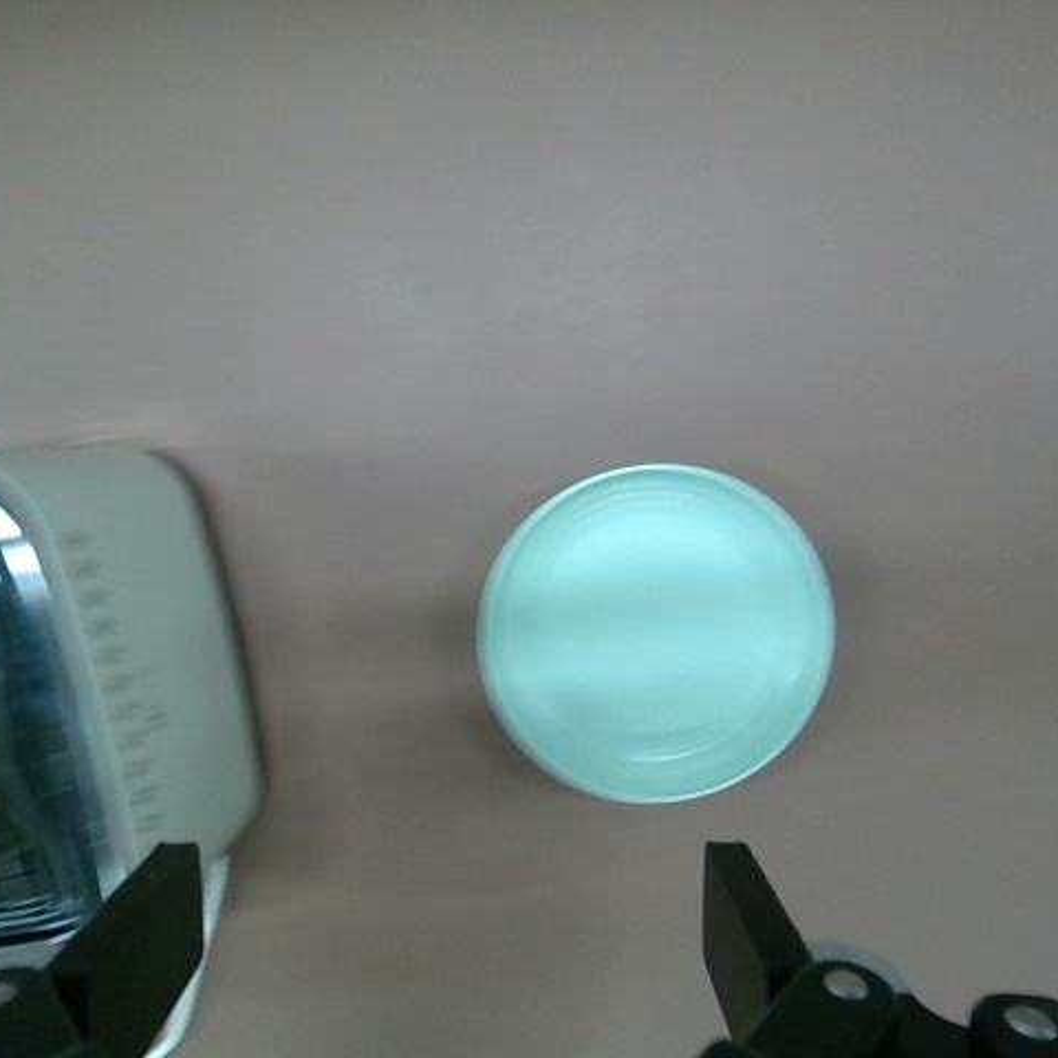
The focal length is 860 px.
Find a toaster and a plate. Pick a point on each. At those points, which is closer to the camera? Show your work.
Toaster: pixel (20, 607), depth ≈ 33.8 cm
Plate: pixel (657, 616), depth ≈ 50.6 cm
Depths: 33.8 < 50.6
Closer to the camera: toaster
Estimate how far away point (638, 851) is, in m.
0.53
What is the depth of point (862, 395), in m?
0.49
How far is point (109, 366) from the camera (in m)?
0.51
